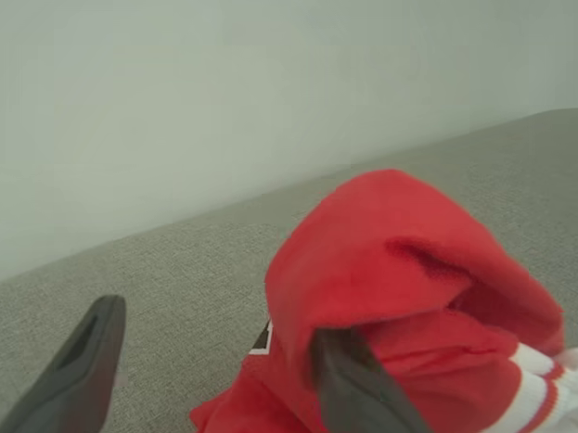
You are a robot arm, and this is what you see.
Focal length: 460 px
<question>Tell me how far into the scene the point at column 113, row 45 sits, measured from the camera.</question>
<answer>around 322 millimetres</answer>
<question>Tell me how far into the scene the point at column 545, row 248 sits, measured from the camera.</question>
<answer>around 355 millimetres</answer>
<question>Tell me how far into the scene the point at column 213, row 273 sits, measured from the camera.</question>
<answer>around 292 millimetres</answer>
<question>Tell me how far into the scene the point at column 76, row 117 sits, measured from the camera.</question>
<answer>around 328 millimetres</answer>
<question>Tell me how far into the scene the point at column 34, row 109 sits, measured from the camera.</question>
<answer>around 308 millimetres</answer>
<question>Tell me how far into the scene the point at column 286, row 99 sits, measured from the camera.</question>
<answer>around 429 millimetres</answer>
